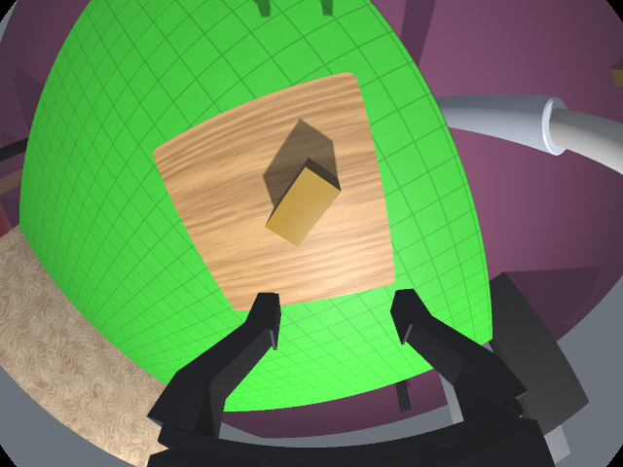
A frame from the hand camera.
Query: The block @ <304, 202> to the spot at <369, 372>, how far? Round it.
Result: About 46 centimetres.
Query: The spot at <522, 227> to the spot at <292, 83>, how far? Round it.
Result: About 184 centimetres.
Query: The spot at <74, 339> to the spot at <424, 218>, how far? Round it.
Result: About 101 centimetres.
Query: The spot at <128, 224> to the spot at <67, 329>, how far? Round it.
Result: About 61 centimetres.
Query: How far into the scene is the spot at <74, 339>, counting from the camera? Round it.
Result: 43 centimetres from the camera.
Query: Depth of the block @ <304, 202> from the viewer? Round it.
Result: 23 centimetres from the camera.
